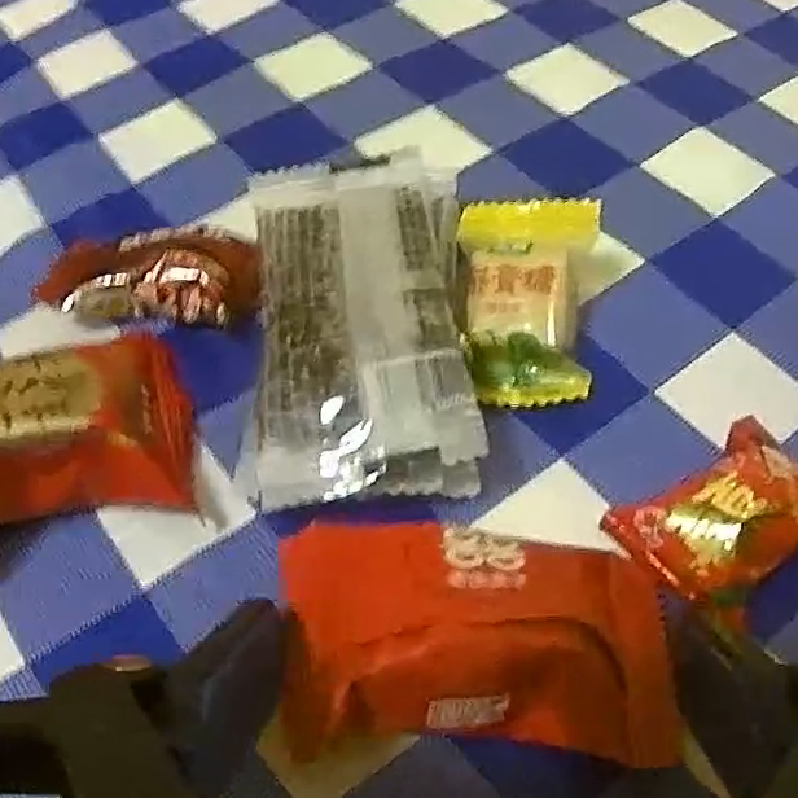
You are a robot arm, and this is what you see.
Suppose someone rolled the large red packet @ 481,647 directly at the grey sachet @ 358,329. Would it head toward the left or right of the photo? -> left
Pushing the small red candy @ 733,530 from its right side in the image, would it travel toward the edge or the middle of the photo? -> the middle
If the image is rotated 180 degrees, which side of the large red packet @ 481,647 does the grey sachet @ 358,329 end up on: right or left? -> right
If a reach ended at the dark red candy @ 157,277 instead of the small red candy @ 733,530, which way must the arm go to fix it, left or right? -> right
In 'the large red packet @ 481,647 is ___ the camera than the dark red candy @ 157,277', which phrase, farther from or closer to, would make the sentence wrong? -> farther from
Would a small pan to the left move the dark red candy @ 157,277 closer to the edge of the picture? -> no
